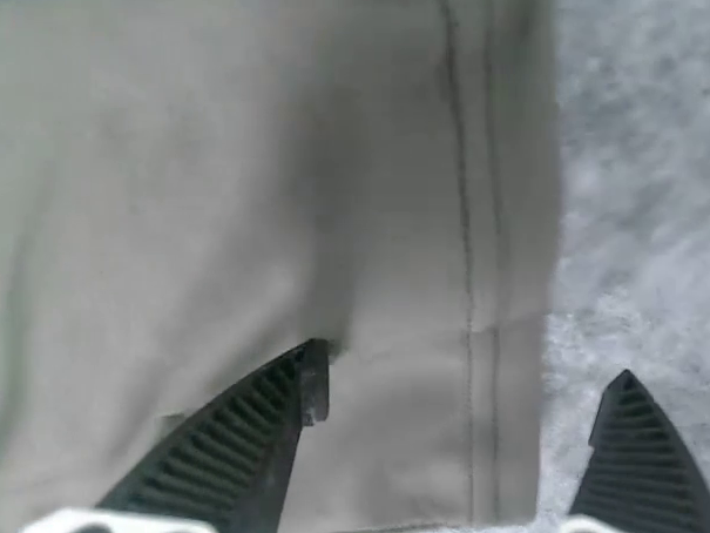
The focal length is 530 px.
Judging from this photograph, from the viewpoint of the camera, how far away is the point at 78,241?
130mm

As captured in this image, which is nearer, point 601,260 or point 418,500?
point 601,260

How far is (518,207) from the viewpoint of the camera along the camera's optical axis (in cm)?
12.0

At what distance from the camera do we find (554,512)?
6.98 inches

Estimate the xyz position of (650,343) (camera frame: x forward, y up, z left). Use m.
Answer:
(0.142, -0.021, -0.080)

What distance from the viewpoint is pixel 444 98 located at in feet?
0.368

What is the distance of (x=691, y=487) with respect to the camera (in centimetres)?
8.0

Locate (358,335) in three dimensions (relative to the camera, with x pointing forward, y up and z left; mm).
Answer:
(139, -18, -1)

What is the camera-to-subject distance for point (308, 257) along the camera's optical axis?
130mm

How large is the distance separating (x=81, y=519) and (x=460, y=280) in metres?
0.091

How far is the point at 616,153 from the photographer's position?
4.61 inches

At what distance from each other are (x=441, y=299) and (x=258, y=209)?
50mm

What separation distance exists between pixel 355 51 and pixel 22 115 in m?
0.074

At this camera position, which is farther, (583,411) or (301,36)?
(583,411)

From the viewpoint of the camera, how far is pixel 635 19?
0.104 meters

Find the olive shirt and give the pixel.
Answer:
(235,201)

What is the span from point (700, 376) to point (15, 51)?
188 mm

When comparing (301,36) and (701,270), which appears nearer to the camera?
(301,36)
